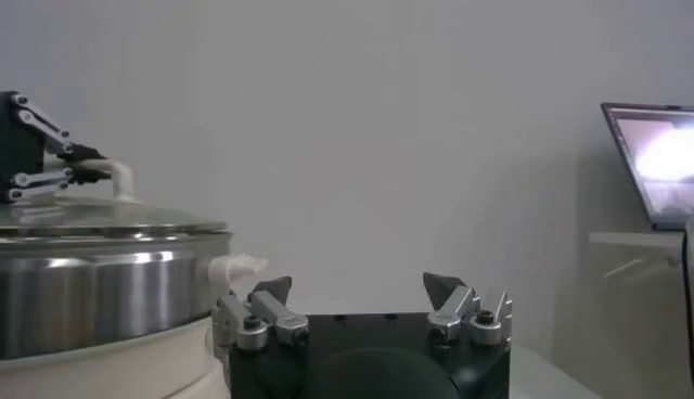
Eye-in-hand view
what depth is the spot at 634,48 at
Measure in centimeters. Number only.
73.8
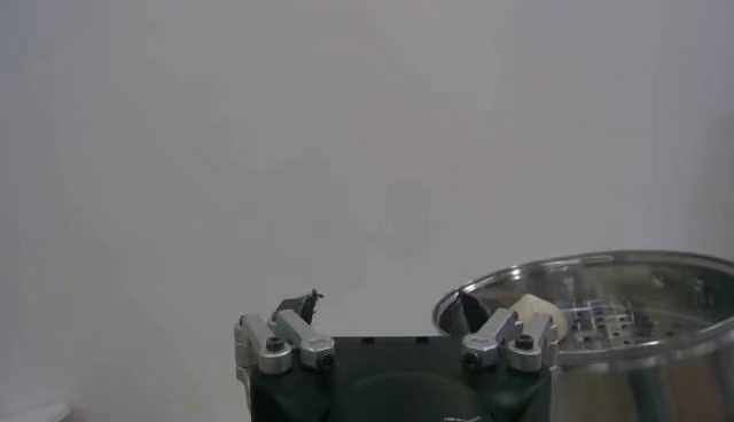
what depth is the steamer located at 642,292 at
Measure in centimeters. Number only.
45.6
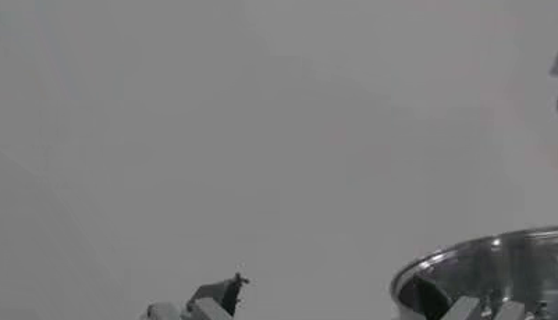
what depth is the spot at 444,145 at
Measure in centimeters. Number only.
69.4
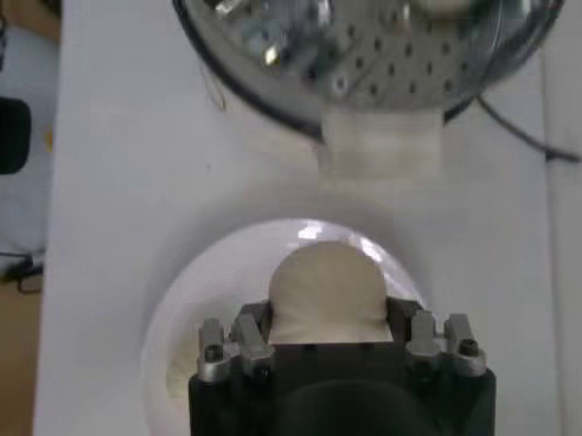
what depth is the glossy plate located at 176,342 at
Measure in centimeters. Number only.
41.1
